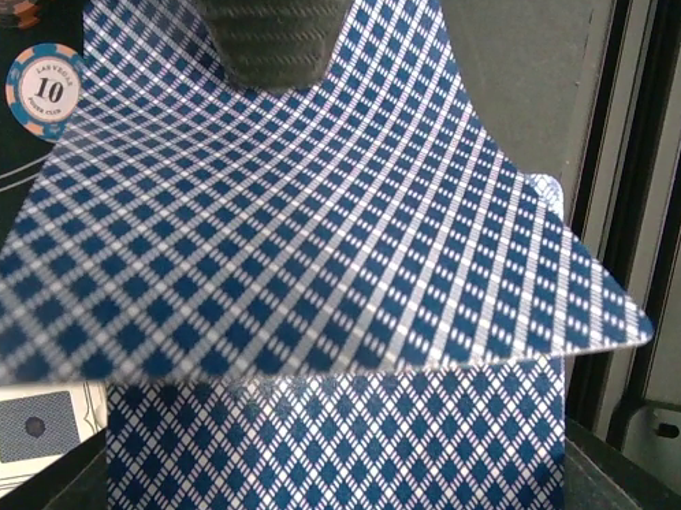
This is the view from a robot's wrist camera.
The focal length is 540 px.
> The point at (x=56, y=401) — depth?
Around 24.2 cm.
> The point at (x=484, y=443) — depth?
Around 6.7 cm.
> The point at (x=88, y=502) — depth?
Around 6.3 cm.
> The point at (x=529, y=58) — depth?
Around 23.7 cm.
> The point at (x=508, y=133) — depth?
Around 24.1 cm.
